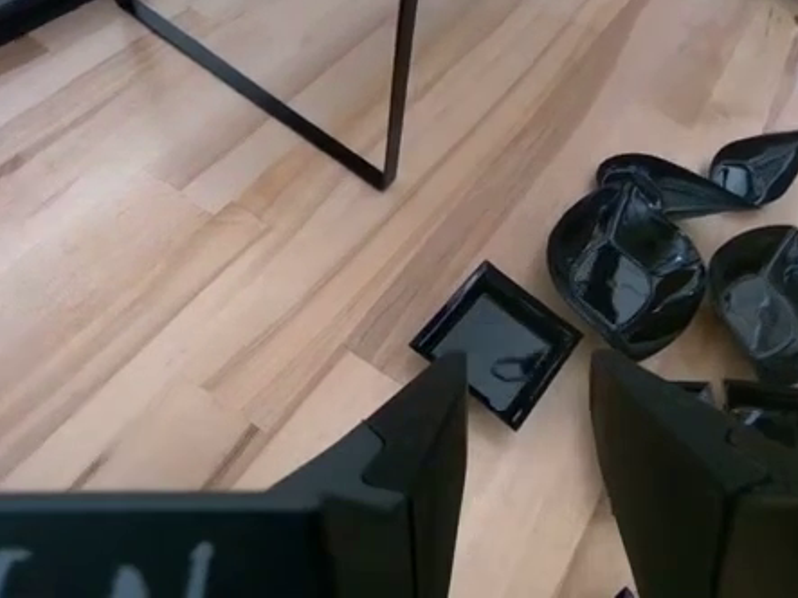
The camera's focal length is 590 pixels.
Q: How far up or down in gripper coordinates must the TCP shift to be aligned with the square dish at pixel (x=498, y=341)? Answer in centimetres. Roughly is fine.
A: 7 centimetres down.
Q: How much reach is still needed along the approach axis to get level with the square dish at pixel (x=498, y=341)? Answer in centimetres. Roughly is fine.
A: About 16 centimetres.
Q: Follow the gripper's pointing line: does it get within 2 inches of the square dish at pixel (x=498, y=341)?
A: no
